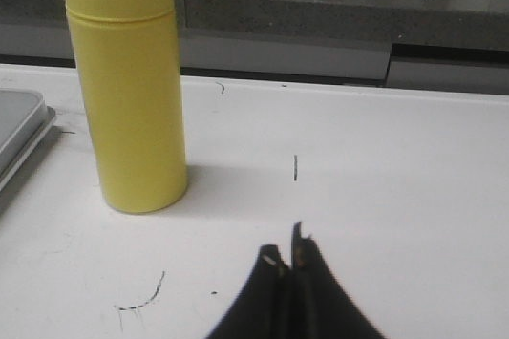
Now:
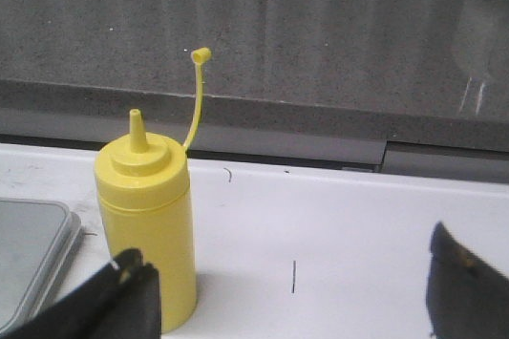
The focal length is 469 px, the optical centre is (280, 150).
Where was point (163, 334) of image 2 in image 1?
[147, 213]
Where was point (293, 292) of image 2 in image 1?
[295, 180]
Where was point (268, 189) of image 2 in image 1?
[264, 99]
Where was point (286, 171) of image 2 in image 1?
[284, 85]
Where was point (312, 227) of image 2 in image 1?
[314, 129]
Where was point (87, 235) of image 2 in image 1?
[64, 133]
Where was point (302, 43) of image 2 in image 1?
out of view
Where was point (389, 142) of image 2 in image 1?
[394, 48]
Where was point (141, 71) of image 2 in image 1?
out of view
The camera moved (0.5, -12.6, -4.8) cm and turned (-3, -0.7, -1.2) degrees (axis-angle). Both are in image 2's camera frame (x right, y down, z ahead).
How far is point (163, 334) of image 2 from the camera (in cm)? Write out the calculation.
Same point in image 1: (147, 213)
Lens distortion: small
Without the rotation = (147, 213) rotated by (3, 0.7, 1.2) degrees = (153, 185)
Shift in y = 185 - 334 = -149 px
Pixels from centre = 185 - 150 = 35 px
Depth = (focal length * move down - pixels from centre * move ahead) / shift = (469 * (-12.6) - 35 * (-4.8)) / (-149) = (-5909.4 - (-168)) / (-149) = -5741.4 / (-149) = 38.5 cm
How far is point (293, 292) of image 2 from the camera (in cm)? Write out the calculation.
Same point in image 1: (295, 180)
Lens distortion: small
Without the rotation = (295, 180) rotated by (3, 0.7, 1.2) degrees = (300, 156)
Shift in y = 156 - 292 = -136 px
Pixels from centre = 156 - 150 = 6 px
Depth = (focal length * move down - pixels from centre * move ahead) / shift = (469 * (-12.6) - 6 * (-4.8)) / (-136) = (-5909.4 - (-28.8)) / (-136) = -5880.6 / (-136) = 43.2 cm
